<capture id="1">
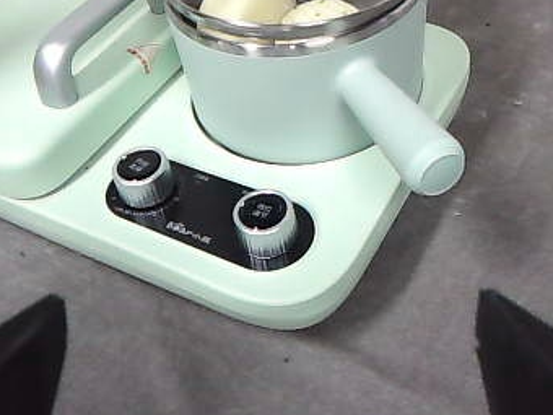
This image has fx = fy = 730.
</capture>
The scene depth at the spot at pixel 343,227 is 39.9 cm.
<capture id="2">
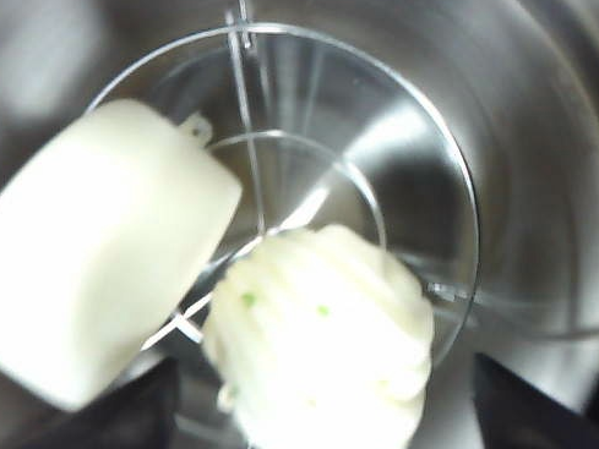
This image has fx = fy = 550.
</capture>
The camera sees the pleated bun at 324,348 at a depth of 11.3 cm.
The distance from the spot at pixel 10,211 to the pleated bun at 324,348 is 6.4 cm.
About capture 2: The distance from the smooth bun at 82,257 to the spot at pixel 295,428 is 5.6 cm.
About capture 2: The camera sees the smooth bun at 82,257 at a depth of 10.4 cm.
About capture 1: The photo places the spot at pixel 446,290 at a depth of 42.9 cm.
